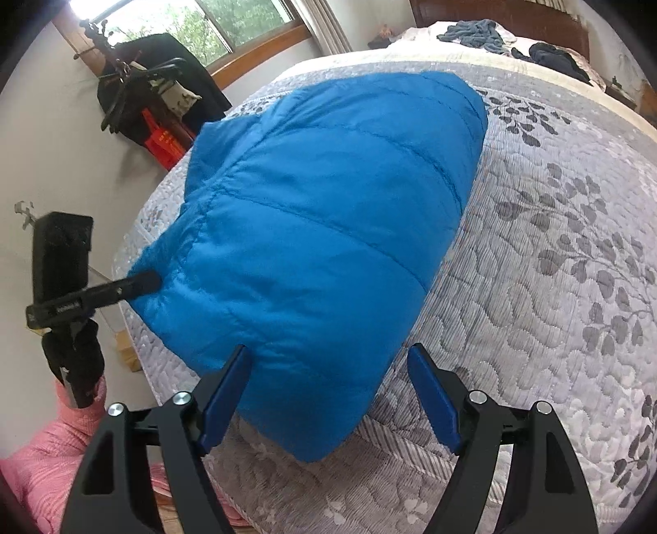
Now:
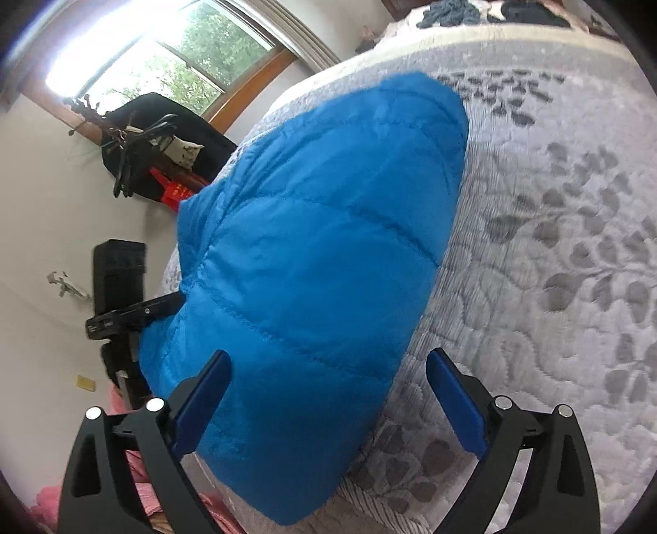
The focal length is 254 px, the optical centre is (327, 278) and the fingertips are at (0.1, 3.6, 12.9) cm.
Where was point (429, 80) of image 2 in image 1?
[462, 83]
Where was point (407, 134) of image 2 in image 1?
[448, 112]
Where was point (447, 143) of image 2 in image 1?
[473, 129]
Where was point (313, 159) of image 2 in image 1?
[372, 109]
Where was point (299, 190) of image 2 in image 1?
[362, 127]
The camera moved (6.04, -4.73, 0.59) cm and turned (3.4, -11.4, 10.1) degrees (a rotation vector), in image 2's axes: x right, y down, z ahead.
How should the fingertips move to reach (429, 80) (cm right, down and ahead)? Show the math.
Match in image 1: (462, 83)
Lens distortion: too large to triangulate
Estimated depth ≈ 14.6 cm
Right of the camera ≈ 8.3 cm
Down from the camera ≈ -16.1 cm
From the fingertips = (right, down, depth) - fingertips = (8.3, -16.1, 14.6) - (0.1, 3.6, 12.9) = (8.2, -19.7, 1.7) cm
Is that point where the fingertips would close? no
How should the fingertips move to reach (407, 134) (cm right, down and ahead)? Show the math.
Match in image 1: (448, 112)
Lens distortion: too large to triangulate
Estimated depth ≈ 12.7 cm
Right of the camera ≈ 4.7 cm
Down from the camera ≈ -8.6 cm
From the fingertips = (right, down, depth) - fingertips = (4.7, -8.6, 12.7) - (0.1, 3.6, 12.9) = (4.6, -12.2, -0.2) cm
Is that point where the fingertips would close? no
